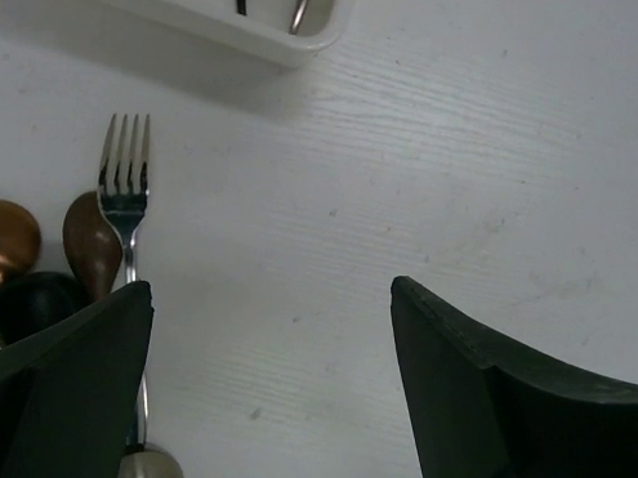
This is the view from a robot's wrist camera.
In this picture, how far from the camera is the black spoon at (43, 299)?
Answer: 24.9 cm
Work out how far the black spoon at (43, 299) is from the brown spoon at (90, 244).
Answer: 3.6 cm
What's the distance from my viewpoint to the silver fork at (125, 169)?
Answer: 26.9 cm
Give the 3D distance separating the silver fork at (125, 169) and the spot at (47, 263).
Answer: 6.8 cm
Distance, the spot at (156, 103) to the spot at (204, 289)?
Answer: 10.4 cm
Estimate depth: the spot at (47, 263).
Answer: 27.2 cm
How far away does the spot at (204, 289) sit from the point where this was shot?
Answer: 28.0 cm
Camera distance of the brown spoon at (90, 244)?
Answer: 26.0 cm
